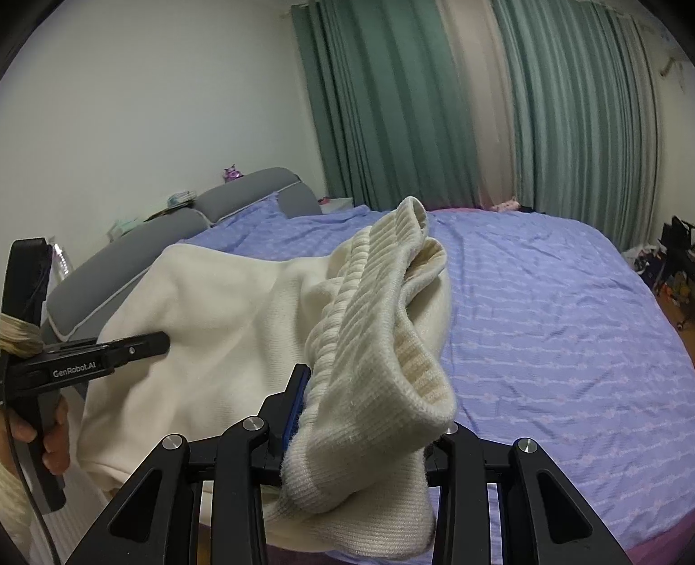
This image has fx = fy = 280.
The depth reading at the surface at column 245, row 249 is 1.13 metres.
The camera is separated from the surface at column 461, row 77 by 1.59 metres.
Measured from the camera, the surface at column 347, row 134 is 2.20 metres away.
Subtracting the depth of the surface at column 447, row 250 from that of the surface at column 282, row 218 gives 0.31 metres.
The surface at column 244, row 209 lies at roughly 1.31 metres from the camera.
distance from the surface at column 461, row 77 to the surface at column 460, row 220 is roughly 1.35 metres
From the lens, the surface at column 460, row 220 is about 1.32 metres away.
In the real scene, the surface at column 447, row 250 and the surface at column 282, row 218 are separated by 0.81 metres, point to point.
